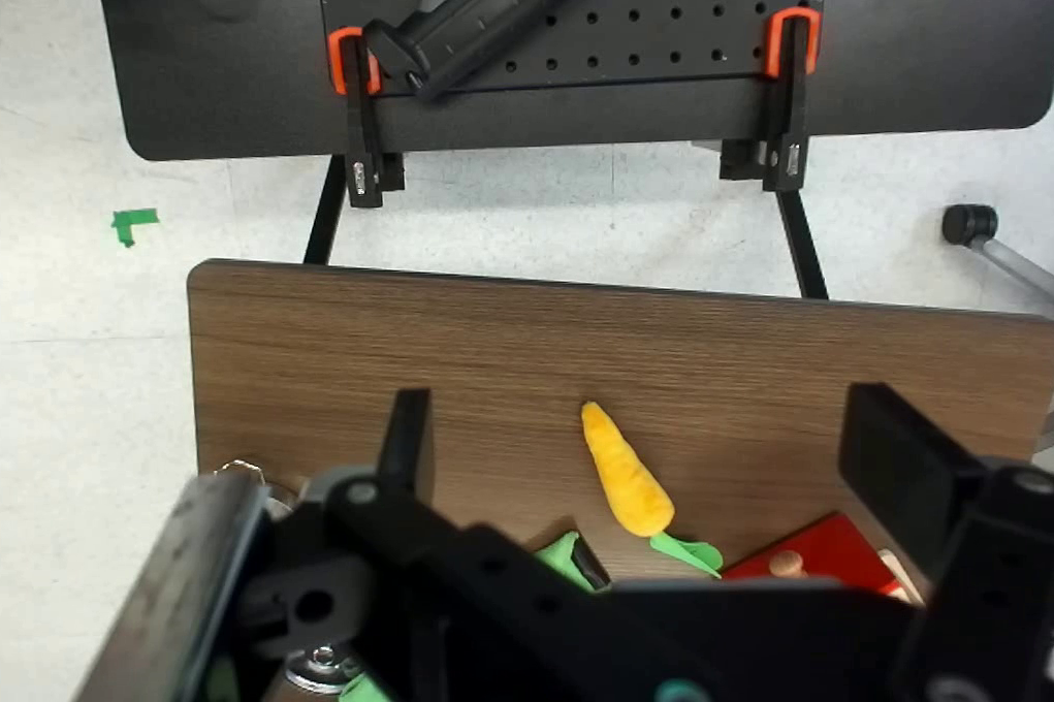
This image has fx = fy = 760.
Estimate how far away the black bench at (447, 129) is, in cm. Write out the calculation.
Real size ~ 58.3 cm
Edges: (126, 129), (997, 129)
Apparent size = 997 - 126 = 871 px
Depth = focal length * real size / apparent size = 760 * 58.3 / 871 = 50.9 cm
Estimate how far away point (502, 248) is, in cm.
127.4
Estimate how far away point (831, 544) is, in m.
0.56
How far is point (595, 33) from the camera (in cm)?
48.5
